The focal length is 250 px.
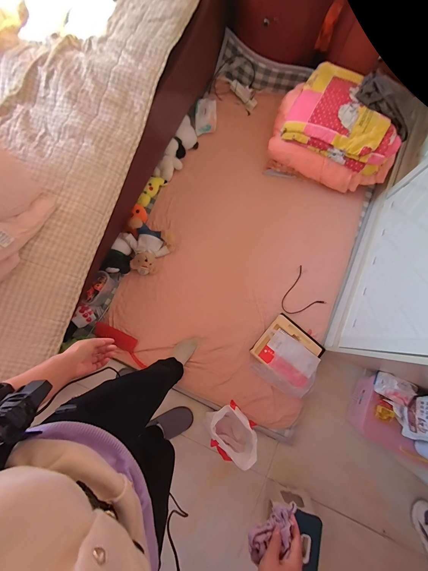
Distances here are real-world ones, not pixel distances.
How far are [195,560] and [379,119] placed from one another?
2.125 m

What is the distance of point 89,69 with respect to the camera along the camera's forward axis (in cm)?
103.7

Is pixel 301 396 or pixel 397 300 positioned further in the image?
pixel 301 396

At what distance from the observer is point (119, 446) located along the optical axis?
45.8 centimetres

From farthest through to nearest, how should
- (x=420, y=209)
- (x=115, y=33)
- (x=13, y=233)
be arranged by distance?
(x=115, y=33) > (x=420, y=209) > (x=13, y=233)

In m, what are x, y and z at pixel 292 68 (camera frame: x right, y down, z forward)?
(0.459, -1.271, 1.441)

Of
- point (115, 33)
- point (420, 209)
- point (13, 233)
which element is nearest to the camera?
point (13, 233)

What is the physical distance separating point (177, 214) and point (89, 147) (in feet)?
1.893

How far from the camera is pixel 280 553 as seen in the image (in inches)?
17.68

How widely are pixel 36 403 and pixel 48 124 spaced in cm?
111.9

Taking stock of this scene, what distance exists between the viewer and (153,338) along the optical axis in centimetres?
133.4

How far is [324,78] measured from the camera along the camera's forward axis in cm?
123.5

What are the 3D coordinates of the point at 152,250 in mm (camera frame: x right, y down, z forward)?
(-336, -191, 1350)

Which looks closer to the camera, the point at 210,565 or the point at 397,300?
the point at 397,300

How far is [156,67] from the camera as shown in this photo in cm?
106.9

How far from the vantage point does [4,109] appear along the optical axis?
988 mm

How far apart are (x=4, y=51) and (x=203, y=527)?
2280 millimetres

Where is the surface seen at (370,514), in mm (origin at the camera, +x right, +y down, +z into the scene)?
(735, 1070, 1151)

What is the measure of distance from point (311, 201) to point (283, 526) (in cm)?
147.5

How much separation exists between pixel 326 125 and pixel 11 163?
4.303 feet

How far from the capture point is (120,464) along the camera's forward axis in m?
0.442

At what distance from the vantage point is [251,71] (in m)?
1.486
